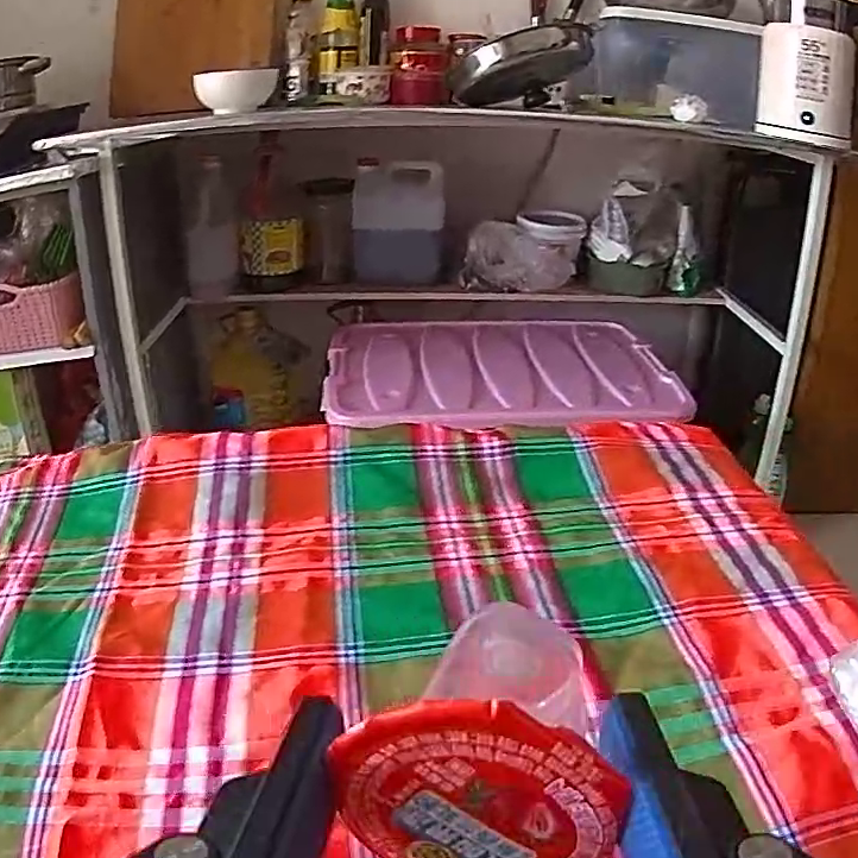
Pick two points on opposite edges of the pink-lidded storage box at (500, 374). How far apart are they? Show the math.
True size: about 53.7 cm
Endpoints: (326, 379), (668, 370)
Apparent size = sqrt((668 - 326)^2 + (379 - 370)^2) = 342 px
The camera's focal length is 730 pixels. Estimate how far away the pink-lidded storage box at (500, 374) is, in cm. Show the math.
Depth = focal length * true size / apparent size = 730 * 53.7 / 342 = 114.6 cm
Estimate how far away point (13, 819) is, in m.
0.240
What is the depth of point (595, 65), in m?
1.033
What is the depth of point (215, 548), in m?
0.398
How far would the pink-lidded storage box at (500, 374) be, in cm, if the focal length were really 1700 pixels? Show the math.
Depth = focal length * true size / apparent size = 1700 * 53.7 / 342 = 266.9 cm
